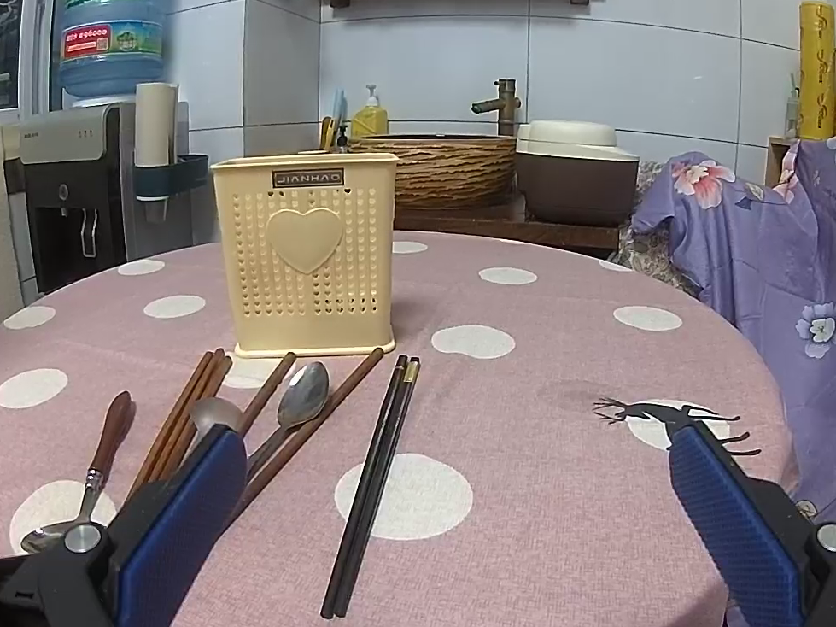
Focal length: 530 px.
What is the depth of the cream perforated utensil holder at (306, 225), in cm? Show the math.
True span ≈ 13.1 cm
Edge pixels: (223, 256), (391, 253)
Span in pixels = √((391 - 223)² + (256 - 253)²) = 168 px
Depth = focal length · true span / span in pixels = 530 · 13.1 / 168 = 41.3 cm
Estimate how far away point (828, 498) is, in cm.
59.2
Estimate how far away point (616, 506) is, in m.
0.25
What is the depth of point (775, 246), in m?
0.86
